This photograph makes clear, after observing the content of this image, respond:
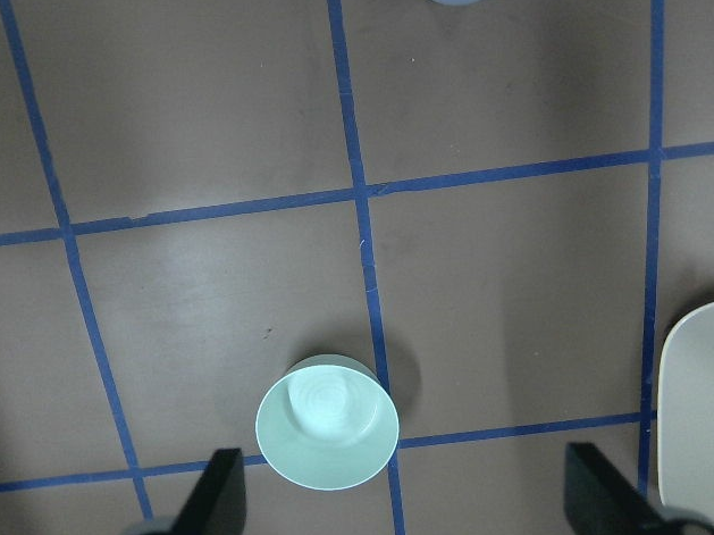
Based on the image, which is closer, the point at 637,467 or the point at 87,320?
the point at 87,320

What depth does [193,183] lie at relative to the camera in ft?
1.407

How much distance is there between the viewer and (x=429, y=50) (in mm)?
398

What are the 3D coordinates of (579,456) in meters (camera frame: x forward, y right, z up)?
(0.136, 0.058, -0.049)

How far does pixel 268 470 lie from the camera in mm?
506

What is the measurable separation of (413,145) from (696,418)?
359mm

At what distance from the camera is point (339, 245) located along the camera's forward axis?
442 mm

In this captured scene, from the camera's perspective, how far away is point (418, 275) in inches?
17.69

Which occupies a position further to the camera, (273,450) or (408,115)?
(273,450)

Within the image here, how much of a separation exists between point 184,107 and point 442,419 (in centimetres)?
34.9

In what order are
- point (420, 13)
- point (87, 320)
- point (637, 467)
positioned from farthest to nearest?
point (637, 467) → point (87, 320) → point (420, 13)

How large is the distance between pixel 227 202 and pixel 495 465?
34.6 cm

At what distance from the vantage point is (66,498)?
0.517m

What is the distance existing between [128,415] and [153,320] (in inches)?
3.93

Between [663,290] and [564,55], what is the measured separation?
216mm

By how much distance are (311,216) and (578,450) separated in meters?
0.326

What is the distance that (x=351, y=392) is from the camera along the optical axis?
47.9 centimetres

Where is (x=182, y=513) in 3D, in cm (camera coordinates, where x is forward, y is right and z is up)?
(11.3, -3.7, -5.3)

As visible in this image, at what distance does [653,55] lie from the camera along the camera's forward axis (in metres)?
0.397

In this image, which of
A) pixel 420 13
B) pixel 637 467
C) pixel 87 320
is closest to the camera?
pixel 420 13

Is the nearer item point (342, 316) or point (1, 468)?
point (342, 316)

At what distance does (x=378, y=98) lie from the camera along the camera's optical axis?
1.340ft

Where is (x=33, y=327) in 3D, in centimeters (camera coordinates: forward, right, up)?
(46.6, -28.5, -5.3)
